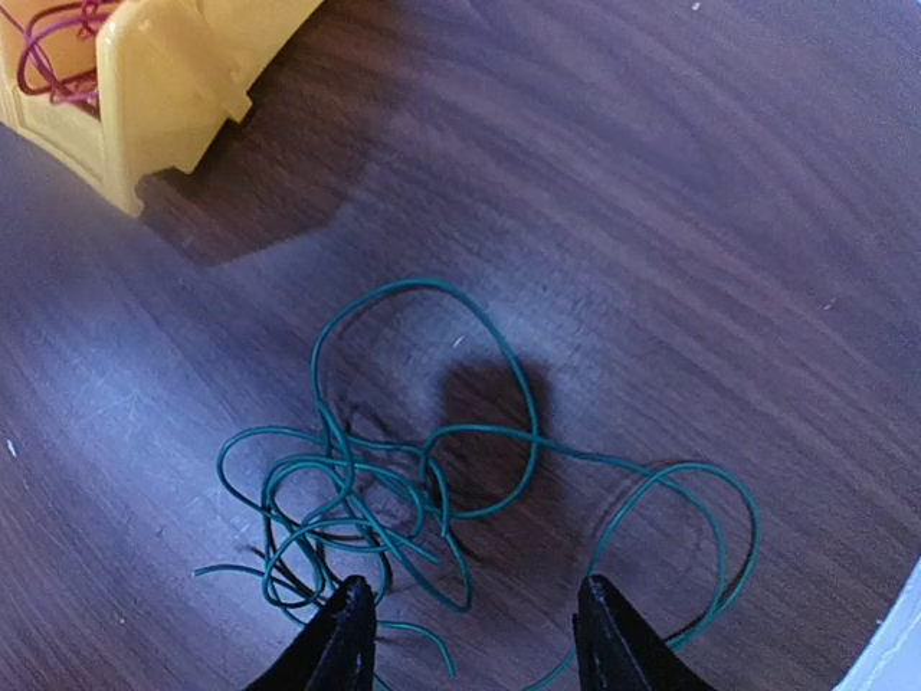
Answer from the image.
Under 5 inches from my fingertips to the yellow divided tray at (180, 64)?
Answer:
no
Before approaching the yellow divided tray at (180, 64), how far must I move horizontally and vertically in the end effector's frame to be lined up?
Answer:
left 3.7 inches, then up 4.7 inches
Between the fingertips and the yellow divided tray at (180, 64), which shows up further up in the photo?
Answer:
the yellow divided tray at (180, 64)
